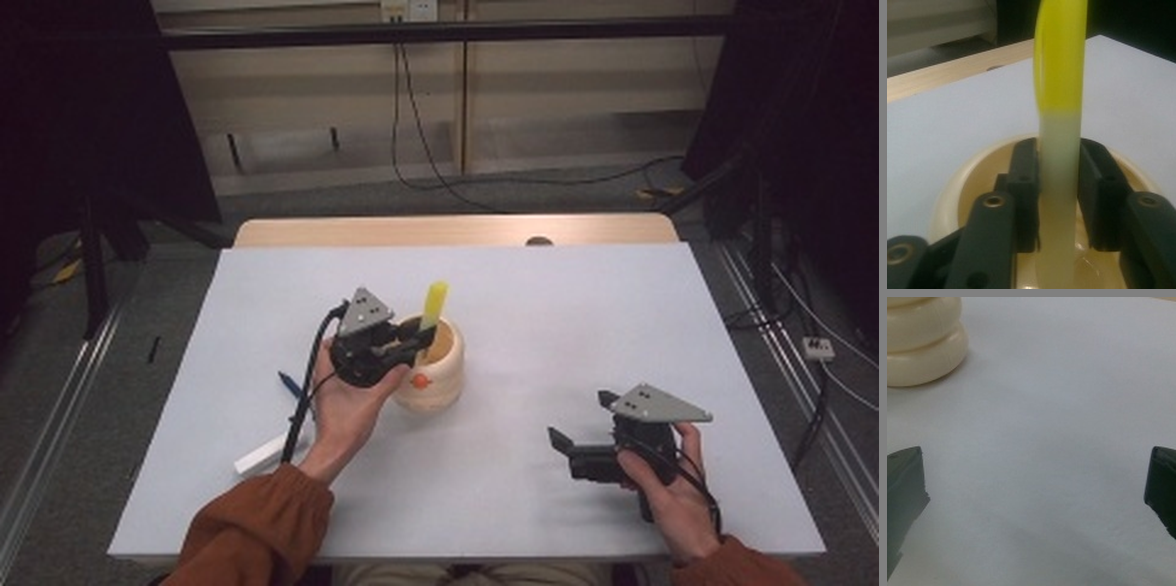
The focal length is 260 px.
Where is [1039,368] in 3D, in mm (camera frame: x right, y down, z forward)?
(6, -65, 236)

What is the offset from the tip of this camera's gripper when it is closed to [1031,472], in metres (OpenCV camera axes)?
(-0.001, 0.012, 0.046)

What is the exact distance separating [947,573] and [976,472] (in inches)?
2.30

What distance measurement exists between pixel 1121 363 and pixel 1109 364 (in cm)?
1.1

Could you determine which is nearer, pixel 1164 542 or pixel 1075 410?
pixel 1164 542

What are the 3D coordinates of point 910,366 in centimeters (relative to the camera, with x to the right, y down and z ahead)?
(-9.5, -5.9, 19.7)

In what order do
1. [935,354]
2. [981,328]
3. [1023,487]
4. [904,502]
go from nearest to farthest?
[904,502], [1023,487], [935,354], [981,328]

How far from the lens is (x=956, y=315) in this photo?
20.5 centimetres

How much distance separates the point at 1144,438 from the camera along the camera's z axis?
178 millimetres

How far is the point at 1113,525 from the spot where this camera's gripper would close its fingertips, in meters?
0.060

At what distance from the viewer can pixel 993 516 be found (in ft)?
0.455

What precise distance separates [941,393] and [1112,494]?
151mm

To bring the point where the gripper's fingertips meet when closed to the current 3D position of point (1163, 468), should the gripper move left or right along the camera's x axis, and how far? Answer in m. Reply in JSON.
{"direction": "right", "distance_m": 0.040}

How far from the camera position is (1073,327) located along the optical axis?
290 mm

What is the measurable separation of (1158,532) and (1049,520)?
5.4cm

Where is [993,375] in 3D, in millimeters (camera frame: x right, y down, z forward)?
(-34, -58, 228)

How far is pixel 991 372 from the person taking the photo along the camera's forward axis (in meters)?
0.232

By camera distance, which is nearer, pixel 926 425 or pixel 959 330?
pixel 926 425

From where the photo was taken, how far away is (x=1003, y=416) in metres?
0.192

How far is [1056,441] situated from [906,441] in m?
0.103

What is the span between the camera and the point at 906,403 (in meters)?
0.202

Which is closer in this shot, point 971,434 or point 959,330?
point 971,434

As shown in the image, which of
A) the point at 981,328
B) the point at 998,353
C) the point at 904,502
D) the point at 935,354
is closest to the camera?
the point at 904,502

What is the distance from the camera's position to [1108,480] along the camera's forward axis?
155mm

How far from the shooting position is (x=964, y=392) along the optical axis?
0.212m

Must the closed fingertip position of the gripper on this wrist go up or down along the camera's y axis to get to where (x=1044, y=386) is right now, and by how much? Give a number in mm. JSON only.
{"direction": "up", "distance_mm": 52}

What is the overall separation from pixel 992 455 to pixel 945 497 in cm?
3.9
